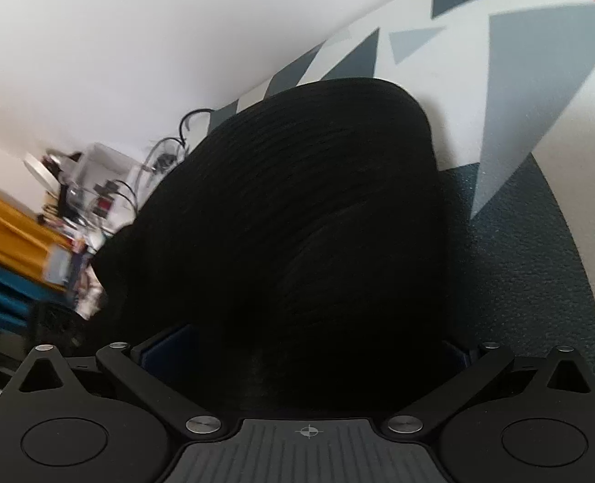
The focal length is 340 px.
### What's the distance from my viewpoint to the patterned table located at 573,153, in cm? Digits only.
11.5

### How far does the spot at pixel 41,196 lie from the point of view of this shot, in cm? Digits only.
117.1

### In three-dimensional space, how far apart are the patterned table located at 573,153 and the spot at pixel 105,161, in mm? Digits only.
1028

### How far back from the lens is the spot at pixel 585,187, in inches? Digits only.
4.3

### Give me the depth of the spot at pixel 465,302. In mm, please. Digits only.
142

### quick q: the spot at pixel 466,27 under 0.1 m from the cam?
No.

